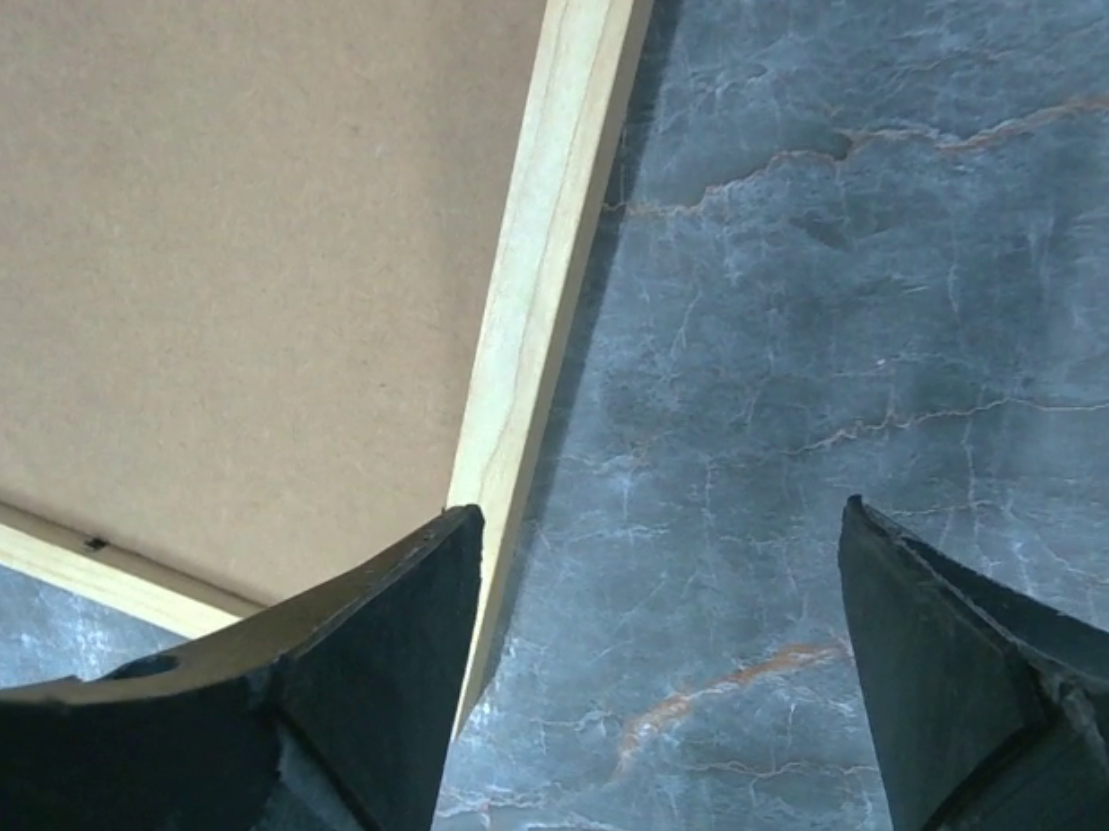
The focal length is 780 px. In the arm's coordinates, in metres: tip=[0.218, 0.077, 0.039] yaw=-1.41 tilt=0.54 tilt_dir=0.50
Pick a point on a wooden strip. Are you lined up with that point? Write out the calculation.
Wooden strip: at (567, 130)
Where the gripper would land: (689, 451)
Gap right in the picture ≈ -0.022 m
Gap up in the picture ≈ 0.069 m
Picture right, in the arm's axes = (cos(yaw), sin(yaw)) = (cos(-1.41), sin(-1.41)) = (0.160, -0.987)
Picture up, in the arm's axes = (-sin(yaw), cos(yaw)) = (0.987, 0.160)
Move = gap right * picture right + gap up * picture up = -0.022 * (0.160, -0.987) + 0.069 * (0.987, 0.160) = (0.065, 0.033) m
Goal = tip + move = (0.218, 0.077) + (0.065, 0.033) = (0.283, 0.110) m
Length of the move = sqrt(0.065^2 + 0.033^2) = 0.073 m
Lined up (within 0.02 m)? 0.073 >= 0.02, so no
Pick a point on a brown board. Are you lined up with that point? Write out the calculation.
Brown board: at (209, 171)
Where the gripper would land: (689, 451)
Gap right in the picture ≈ -0.105 m
Gap up in the picture ≈ 0.062 m
Picture right, in the arm's axes = (cos(yaw), sin(yaw)) = (cos(-1.41), sin(-1.41)) = (0.160, -0.987)
Picture up, in the arm's axes = (-sin(yaw), cos(yaw)) = (0.987, 0.160)
Move = gap right * picture right + gap up * picture up = -0.105 * (0.160, -0.987) + 0.062 * (0.987, 0.160) = (0.044, 0.114) m
Goal = tip + move = (0.218, 0.077) + (0.044, 0.114) = (0.262, 0.191) m
Length of the move = sqrt(0.044^2 + 0.114^2) = 0.122 m
Lined up (within 0.02 m)? 0.122 >= 0.02, so no
